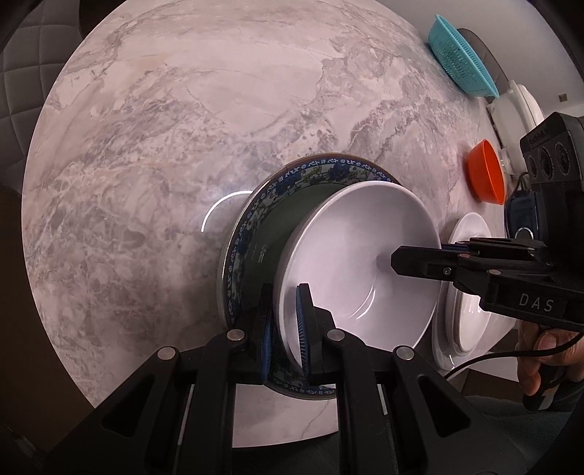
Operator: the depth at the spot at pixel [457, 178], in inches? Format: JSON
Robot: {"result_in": 10.0}
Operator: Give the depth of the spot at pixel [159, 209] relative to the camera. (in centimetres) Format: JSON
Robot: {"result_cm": 13.3}
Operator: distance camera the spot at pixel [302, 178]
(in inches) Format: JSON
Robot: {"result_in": 4.6}
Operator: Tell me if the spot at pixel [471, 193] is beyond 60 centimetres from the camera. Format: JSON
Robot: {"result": false}
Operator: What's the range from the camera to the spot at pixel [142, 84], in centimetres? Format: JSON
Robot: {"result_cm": 12.7}
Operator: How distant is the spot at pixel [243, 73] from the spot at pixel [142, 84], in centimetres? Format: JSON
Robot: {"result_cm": 8.9}
